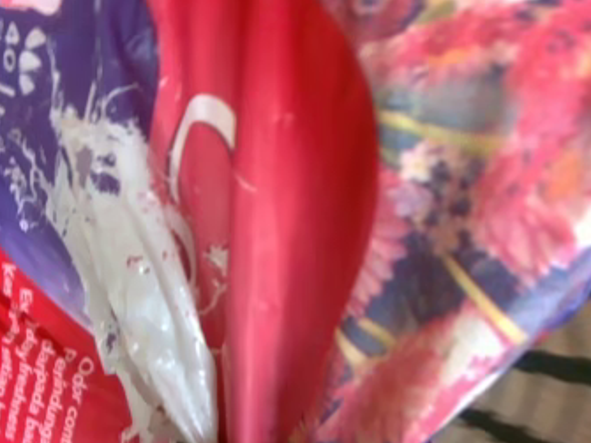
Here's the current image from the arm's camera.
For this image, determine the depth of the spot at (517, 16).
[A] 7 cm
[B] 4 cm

[A]

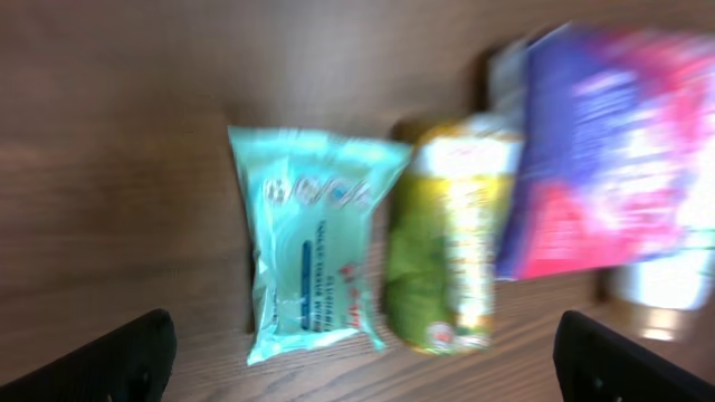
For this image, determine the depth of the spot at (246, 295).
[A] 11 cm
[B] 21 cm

[B]

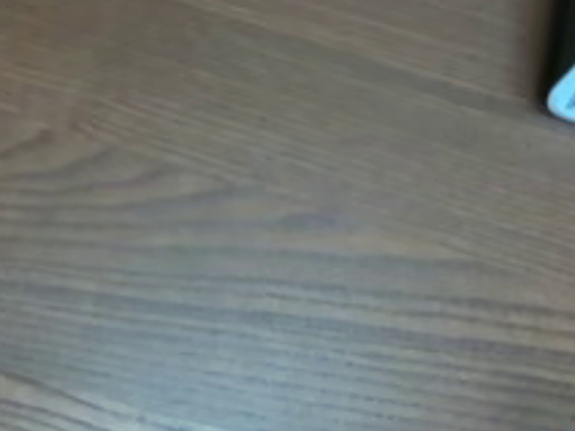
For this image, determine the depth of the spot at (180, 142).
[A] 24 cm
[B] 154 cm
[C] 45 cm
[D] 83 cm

[C]

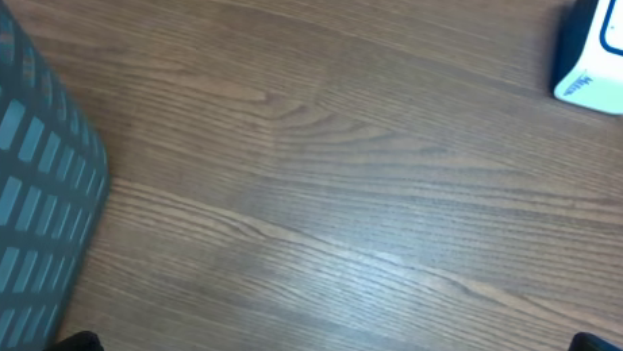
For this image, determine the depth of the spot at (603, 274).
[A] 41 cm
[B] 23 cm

[A]

